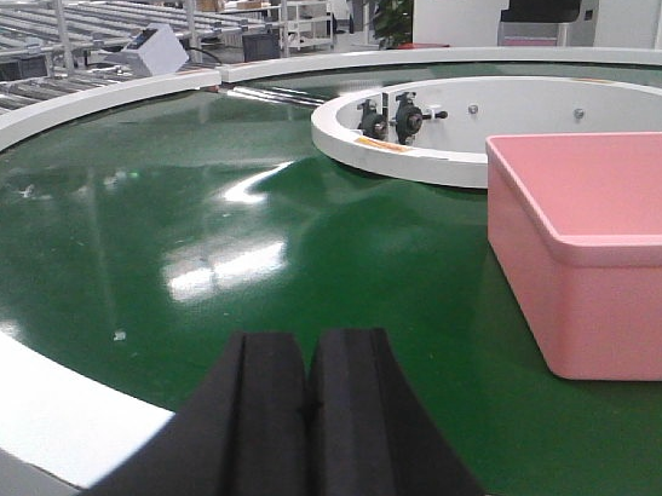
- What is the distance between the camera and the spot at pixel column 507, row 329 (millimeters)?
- 436 mm.
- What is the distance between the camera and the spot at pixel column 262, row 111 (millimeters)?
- 1108 mm.
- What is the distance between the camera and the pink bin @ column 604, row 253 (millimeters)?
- 338 mm.
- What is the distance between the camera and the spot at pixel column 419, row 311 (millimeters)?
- 463 mm.
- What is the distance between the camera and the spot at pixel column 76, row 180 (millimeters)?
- 768 mm.
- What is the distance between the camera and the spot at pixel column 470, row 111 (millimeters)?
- 1182 mm.
